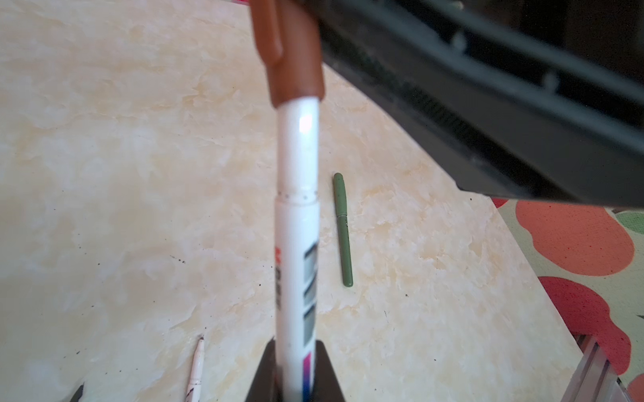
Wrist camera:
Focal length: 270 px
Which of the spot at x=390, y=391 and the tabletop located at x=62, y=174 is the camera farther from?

The farther one is the spot at x=390, y=391.

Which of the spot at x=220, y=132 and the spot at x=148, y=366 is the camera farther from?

The farther one is the spot at x=220, y=132.

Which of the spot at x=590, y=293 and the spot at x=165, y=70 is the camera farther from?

The farther one is the spot at x=590, y=293.

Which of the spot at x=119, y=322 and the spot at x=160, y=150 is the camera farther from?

The farther one is the spot at x=160, y=150.

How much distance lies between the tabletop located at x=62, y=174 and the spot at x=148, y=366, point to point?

About 0.168 m.

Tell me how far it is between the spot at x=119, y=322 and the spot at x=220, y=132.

My estimate is 0.205 m.

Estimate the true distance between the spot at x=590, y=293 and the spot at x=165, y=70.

Around 0.788 m, point to point.

